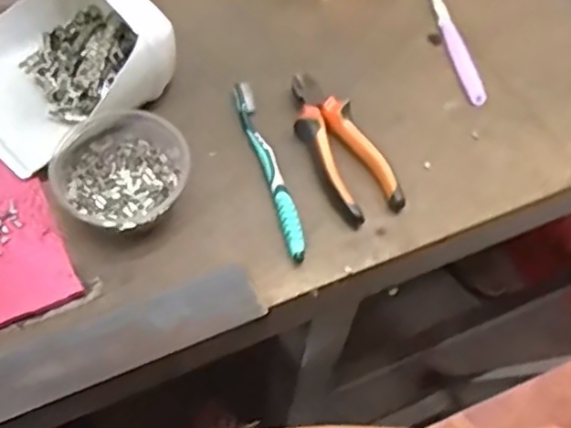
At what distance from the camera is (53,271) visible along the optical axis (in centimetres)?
50.2

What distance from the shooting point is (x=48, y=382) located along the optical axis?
459 millimetres

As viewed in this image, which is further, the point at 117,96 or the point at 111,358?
the point at 117,96

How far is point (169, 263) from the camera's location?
52.6cm

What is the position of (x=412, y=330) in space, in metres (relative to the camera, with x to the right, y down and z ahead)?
(0.207, 0.193, 1.152)

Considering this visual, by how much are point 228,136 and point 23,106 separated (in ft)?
0.728

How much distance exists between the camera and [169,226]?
1.796ft

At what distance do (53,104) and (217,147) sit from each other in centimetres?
15.0

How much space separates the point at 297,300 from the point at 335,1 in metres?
0.324

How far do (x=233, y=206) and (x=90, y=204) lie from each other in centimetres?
11.5

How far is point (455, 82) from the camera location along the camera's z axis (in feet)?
2.091

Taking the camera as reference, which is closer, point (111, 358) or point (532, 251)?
point (111, 358)

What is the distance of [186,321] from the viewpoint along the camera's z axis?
49.3 cm

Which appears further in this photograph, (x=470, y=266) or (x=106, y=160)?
(x=470, y=266)

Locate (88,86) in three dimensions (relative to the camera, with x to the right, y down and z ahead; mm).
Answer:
(-172, -112, 579)

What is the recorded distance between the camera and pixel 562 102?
25.12 inches

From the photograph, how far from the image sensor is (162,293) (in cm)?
50.9

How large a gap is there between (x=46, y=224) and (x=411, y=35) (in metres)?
0.383

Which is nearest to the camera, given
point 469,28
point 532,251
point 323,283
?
point 323,283

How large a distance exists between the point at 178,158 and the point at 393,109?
0.197 m

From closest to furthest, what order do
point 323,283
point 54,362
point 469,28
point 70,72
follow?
point 54,362 < point 323,283 < point 70,72 < point 469,28

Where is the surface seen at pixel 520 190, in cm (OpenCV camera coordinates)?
(19.1, -1.9, 58.6)

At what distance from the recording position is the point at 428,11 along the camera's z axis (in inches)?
27.05
